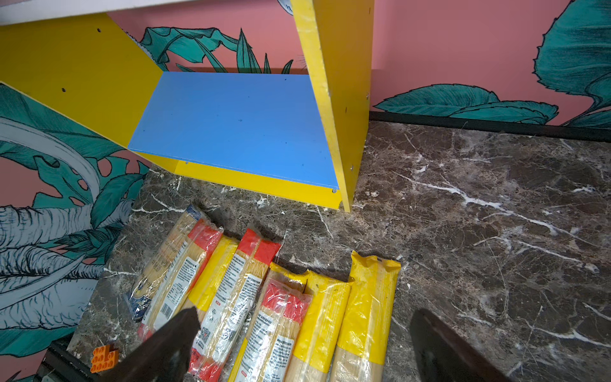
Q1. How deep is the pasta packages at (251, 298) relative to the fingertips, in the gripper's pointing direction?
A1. About 9.5 in, forward only.

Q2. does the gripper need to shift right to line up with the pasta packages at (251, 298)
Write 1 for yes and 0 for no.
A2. 0

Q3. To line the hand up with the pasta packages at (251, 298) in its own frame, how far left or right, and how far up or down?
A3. It's 4.2 in to the left and 11.0 in down in the gripper's frame.

